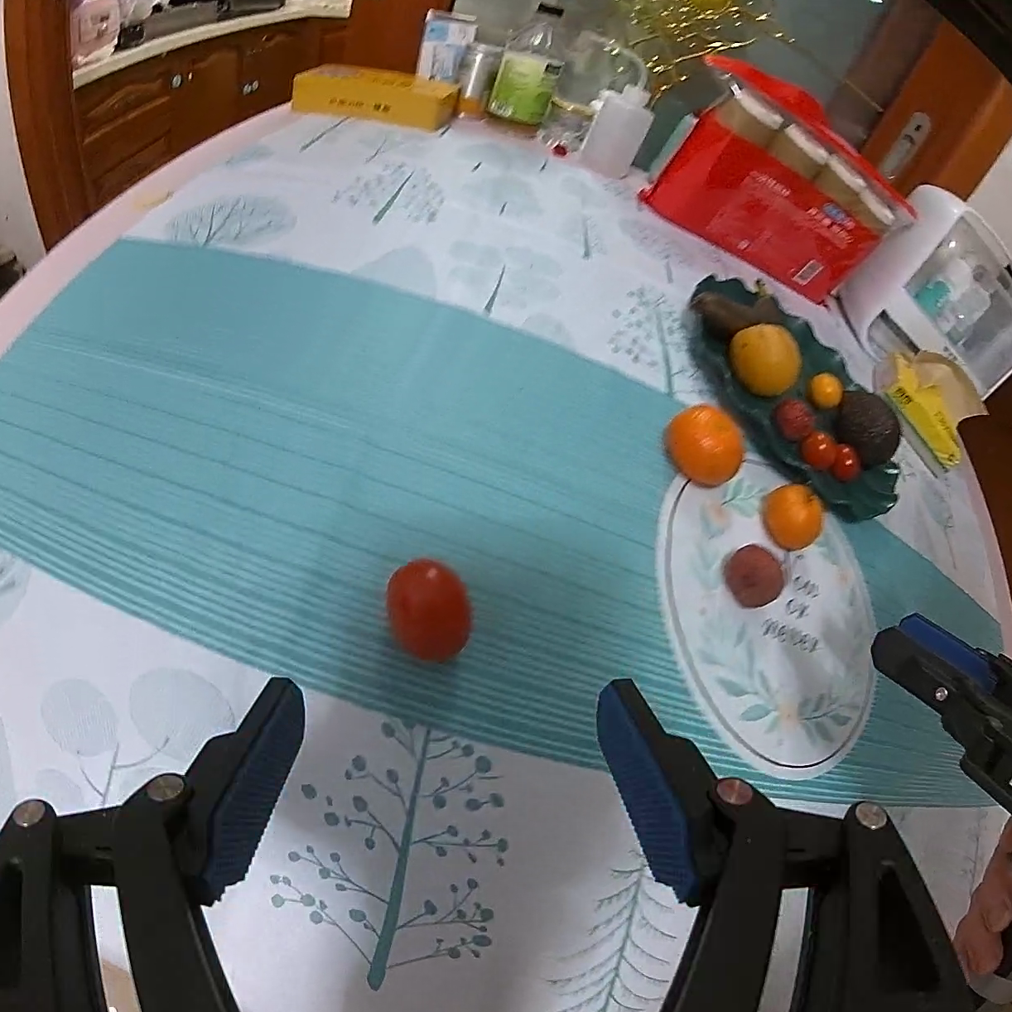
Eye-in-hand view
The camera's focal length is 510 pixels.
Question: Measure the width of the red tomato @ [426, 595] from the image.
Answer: 2.9 cm.

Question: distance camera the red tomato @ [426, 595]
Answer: 16.9 cm.

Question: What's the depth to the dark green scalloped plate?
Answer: 29.2 cm.

